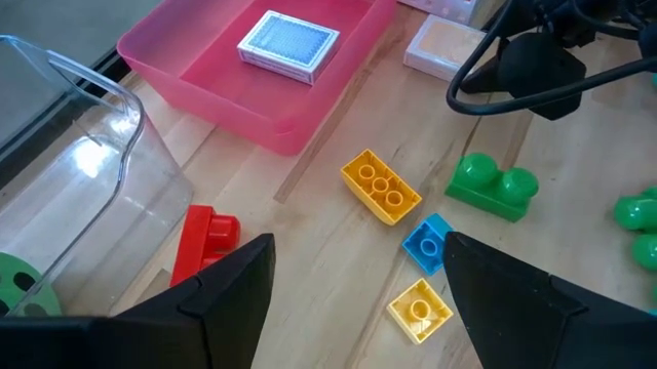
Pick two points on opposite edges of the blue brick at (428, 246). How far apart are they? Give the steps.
Actual size: about 3.6 cm
Opposite edges: (416, 259), (449, 226)
Size in pixels = sqrt((449 - 416)^2 + (259 - 226)^2) = 47 px
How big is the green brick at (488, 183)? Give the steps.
Actual size: about 5.9 cm
Opposite edges: (455, 170), (530, 200)
Size in pixels = sqrt((530 - 455)^2 + (200 - 170)^2) = 81 px
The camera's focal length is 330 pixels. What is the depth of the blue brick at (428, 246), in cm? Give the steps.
Distance from the camera = focal length * actual size / size in pixels = 330 * 3.6 / 47 = 25.3 cm
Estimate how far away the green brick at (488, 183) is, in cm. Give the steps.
Distance from the camera = focal length * actual size / size in pixels = 330 * 5.9 / 81 = 24.0 cm
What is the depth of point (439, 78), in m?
0.35
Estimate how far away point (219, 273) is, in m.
0.08
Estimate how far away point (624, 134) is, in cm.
31.1
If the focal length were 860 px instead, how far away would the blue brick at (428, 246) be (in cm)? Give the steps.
Distance from the camera = focal length * actual size / size in pixels = 860 * 3.6 / 47 = 65.9 cm
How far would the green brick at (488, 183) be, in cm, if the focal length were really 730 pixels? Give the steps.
Distance from the camera = focal length * actual size / size in pixels = 730 * 5.9 / 81 = 53.2 cm
